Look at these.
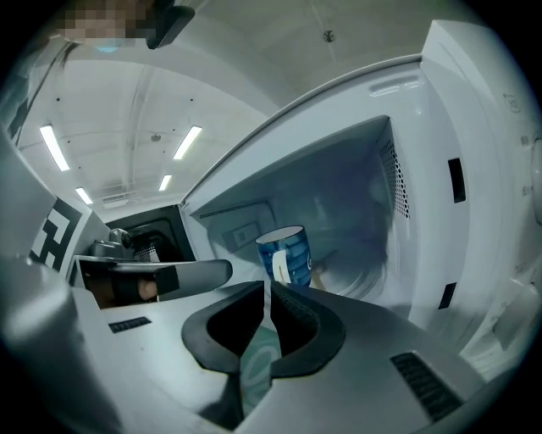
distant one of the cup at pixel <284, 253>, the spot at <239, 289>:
The cup at pixel <284, 253>.
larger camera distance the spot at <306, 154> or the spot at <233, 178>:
The spot at <233, 178>.
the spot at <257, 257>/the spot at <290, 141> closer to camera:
The spot at <290, 141>.
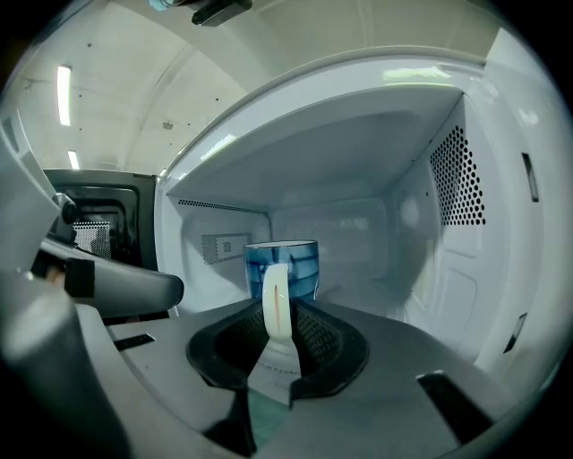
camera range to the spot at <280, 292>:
93 millimetres.
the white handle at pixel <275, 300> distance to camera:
89 millimetres.
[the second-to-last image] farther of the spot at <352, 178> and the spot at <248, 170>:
The spot at <352, 178>.
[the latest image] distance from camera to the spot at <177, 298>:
76 millimetres.
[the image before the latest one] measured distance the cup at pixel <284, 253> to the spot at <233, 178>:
103 millimetres.
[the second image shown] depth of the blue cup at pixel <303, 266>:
110 millimetres.
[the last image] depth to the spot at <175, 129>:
2226 millimetres.
